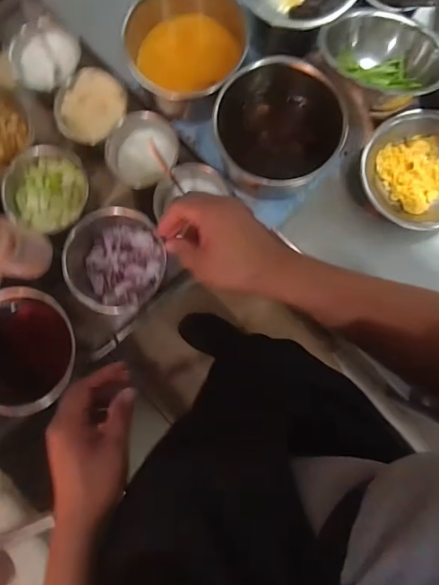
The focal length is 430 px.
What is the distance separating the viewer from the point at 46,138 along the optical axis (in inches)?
28.69

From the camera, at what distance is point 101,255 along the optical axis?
72.9 centimetres

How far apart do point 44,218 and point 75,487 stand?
17.91 inches

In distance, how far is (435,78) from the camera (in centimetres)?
56.4

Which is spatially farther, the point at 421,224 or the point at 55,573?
the point at 421,224

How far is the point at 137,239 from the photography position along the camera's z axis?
0.721 meters

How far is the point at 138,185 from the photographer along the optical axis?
719 millimetres

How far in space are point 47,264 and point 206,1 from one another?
42.7 centimetres

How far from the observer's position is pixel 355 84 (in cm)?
53.7

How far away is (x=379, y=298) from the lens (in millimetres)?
414

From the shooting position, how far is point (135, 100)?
0.661m

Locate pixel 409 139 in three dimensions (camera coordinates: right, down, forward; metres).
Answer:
(0.290, -0.239, 0.668)

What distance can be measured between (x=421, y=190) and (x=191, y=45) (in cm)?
42.2

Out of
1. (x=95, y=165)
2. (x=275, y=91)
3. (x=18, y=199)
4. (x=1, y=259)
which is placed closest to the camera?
(x=1, y=259)

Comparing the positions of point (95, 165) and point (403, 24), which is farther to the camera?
point (95, 165)

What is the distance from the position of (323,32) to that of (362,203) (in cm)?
25.4

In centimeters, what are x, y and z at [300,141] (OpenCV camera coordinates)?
(12.3, -23.6, 66.1)

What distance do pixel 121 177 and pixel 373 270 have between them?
44.2 cm

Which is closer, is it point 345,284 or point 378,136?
point 345,284

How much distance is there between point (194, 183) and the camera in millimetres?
719

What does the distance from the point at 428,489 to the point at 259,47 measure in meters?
0.655

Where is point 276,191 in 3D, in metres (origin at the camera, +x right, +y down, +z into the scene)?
(0.086, -0.159, 0.665)

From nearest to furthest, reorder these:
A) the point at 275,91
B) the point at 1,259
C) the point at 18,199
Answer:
the point at 1,259 → the point at 275,91 → the point at 18,199
